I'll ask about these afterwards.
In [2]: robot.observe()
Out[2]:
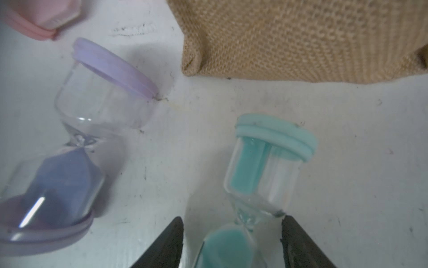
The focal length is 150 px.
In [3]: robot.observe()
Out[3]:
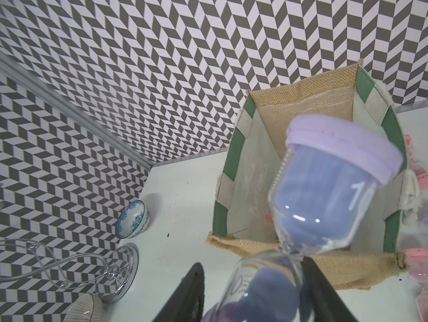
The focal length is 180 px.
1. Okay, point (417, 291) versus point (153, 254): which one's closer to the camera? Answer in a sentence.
It looks like point (417, 291) is nearer.
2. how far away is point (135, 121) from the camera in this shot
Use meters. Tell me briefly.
0.641m or so.
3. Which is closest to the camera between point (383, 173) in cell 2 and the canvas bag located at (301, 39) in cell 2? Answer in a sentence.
Pretty sure it's the canvas bag located at (301, 39) in cell 2.
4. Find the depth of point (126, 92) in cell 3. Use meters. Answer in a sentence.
Point (126, 92) in cell 3 sits about 0.547m away.
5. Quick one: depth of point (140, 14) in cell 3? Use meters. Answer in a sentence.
I'd estimate 0.379m.
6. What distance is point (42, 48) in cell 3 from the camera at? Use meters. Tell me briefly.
Depth: 0.495m.
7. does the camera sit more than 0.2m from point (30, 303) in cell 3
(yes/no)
yes
